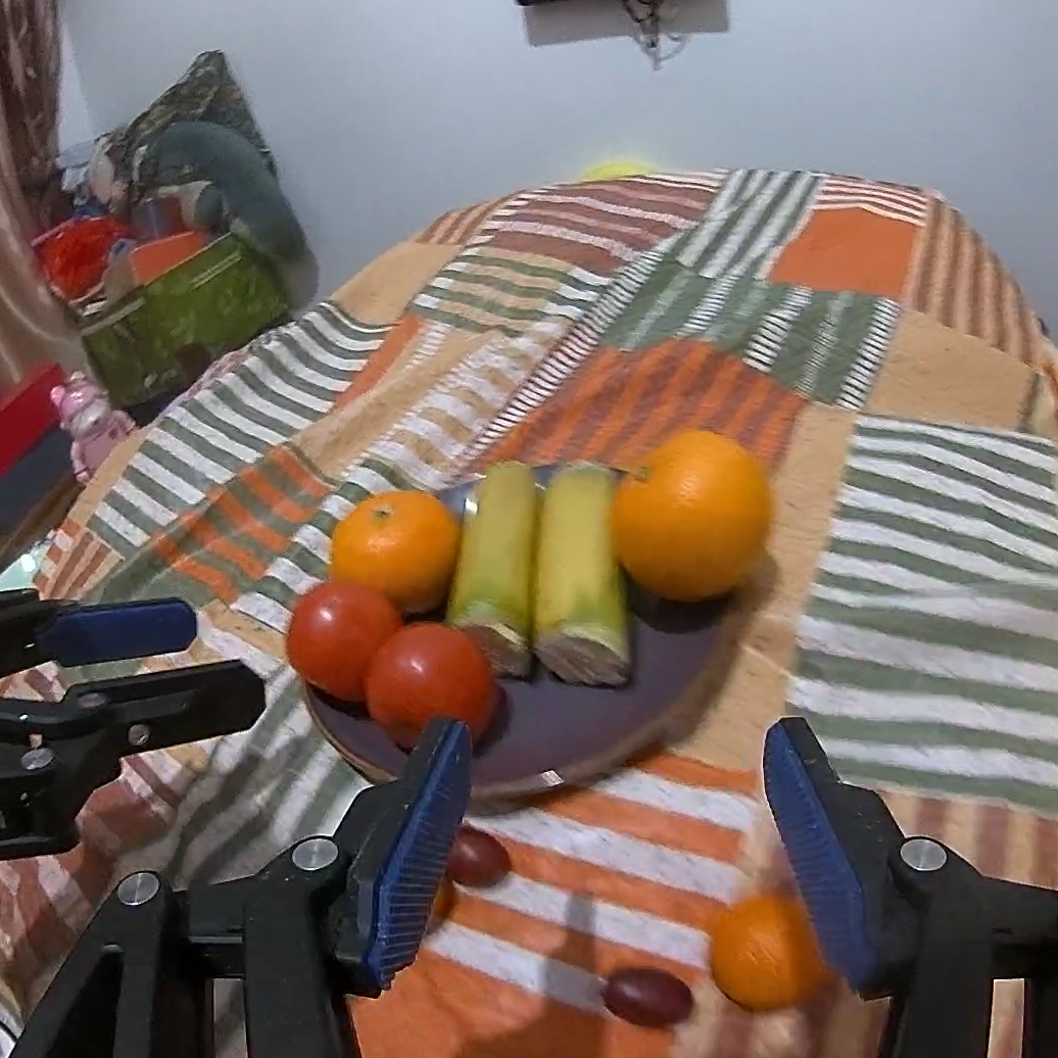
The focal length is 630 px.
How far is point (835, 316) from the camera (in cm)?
40.9
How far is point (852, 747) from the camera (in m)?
0.22
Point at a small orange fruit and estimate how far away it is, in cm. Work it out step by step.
Location: (691, 517)
Opposite edges: (633, 579), (754, 458)
Size in the image = √((754 − 633)² + (579 − 458)²) = 171 px
Real size ≈ 6.5 cm
Distance = focal length × real size / size in the image = 630 × 6.5 / 171 = 23.9 cm
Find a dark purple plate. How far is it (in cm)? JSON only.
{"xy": [556, 733], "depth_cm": 22.4}
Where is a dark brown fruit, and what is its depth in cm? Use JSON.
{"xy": [645, 997], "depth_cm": 15.1}
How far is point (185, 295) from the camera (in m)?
1.14
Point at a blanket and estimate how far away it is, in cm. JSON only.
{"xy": [975, 614], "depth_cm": 22.9}
